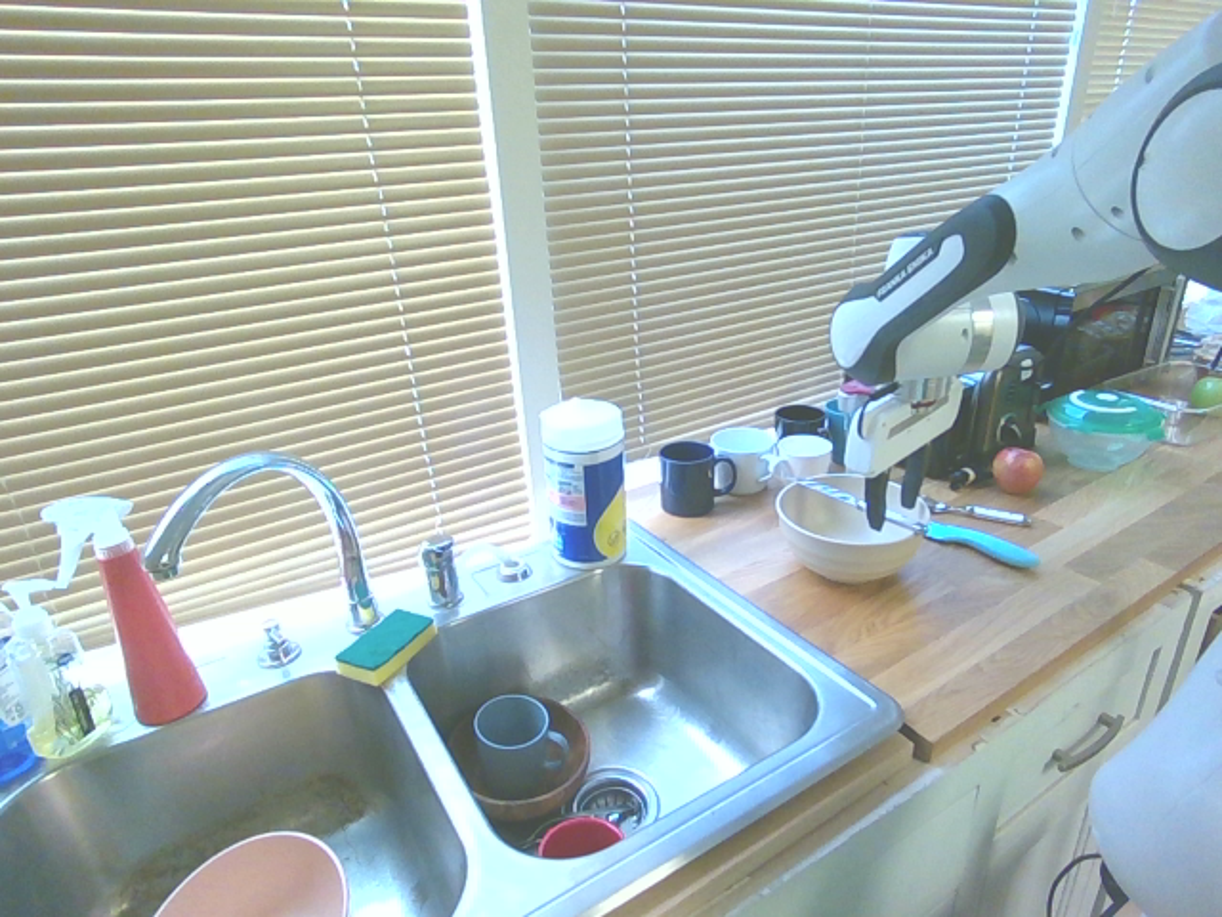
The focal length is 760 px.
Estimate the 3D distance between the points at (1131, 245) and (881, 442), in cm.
36.1
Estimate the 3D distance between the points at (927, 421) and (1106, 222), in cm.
42.3
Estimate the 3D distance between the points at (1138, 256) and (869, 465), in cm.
36.3
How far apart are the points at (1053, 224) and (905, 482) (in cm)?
48.7
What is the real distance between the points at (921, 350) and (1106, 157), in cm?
25.5
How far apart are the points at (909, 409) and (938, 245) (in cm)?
29.1
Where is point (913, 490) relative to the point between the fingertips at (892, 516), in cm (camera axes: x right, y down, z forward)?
2.9, -3.3, 0.6
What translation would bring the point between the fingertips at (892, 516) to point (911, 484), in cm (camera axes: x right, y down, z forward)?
2.6, -4.1, 0.5
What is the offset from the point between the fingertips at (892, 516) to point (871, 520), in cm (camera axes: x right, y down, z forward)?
-3.7, 0.2, -3.1
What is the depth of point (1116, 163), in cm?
45.6
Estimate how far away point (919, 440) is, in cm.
89.0
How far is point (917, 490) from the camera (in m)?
0.949
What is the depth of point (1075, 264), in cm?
52.3
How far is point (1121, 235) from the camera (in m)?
0.487
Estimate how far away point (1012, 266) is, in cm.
54.5
